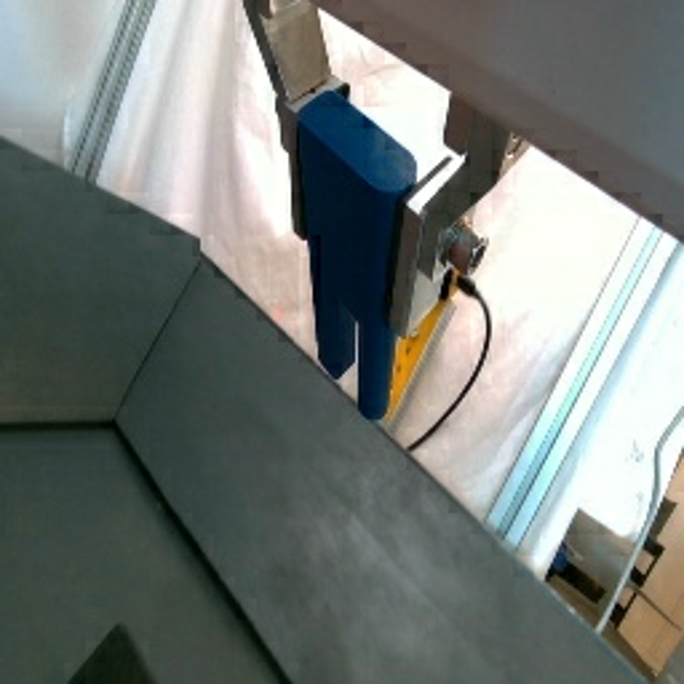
Query: Does the camera see the point at (575, 62) at a greater distance than the point at (418, 492)? Return JSON.
Result: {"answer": false}
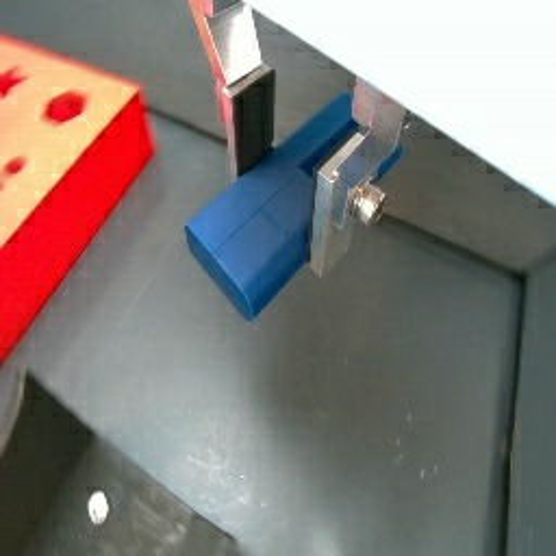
Query: Does the camera see the point at (53, 474) at a greater distance than the point at (398, 302)? Return JSON.
Result: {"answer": false}
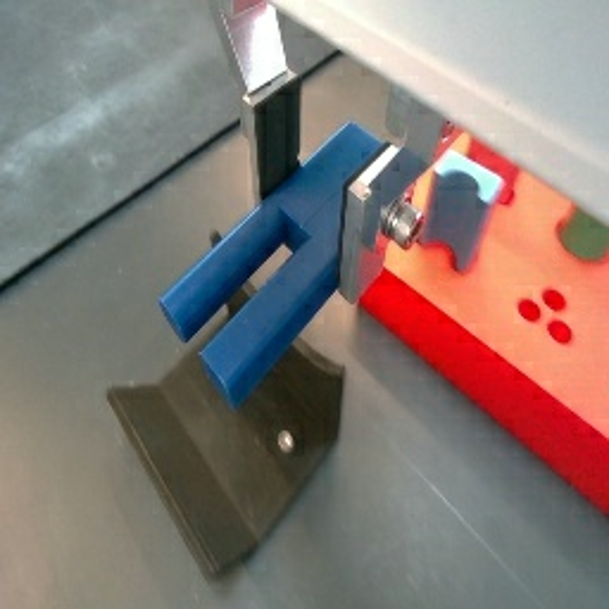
Query: Does the camera see the point at (96, 134) at a greater distance than the point at (274, 48)? Return JSON.
Result: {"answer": true}
